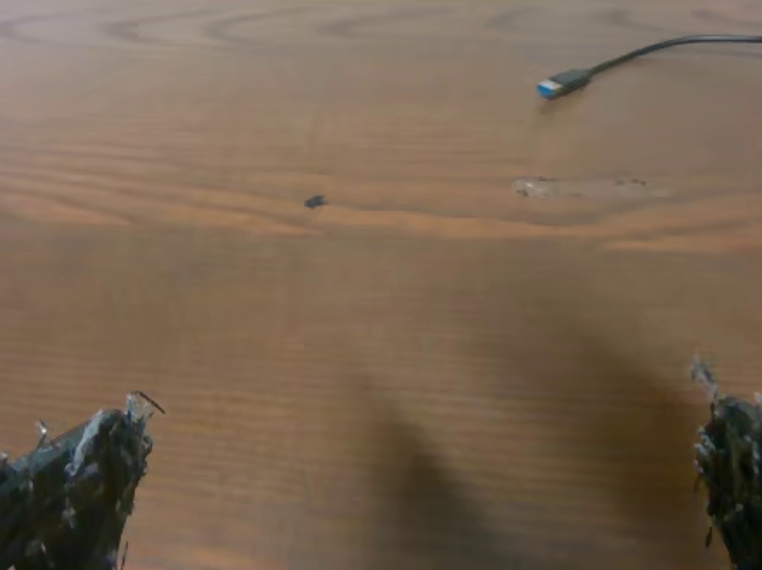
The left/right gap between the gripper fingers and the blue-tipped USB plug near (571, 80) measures 11 centimeters right.
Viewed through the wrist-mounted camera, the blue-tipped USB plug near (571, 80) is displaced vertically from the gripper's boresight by 2 centimeters up.
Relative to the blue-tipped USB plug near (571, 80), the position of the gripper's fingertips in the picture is lower.
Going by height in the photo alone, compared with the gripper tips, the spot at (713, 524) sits lower.
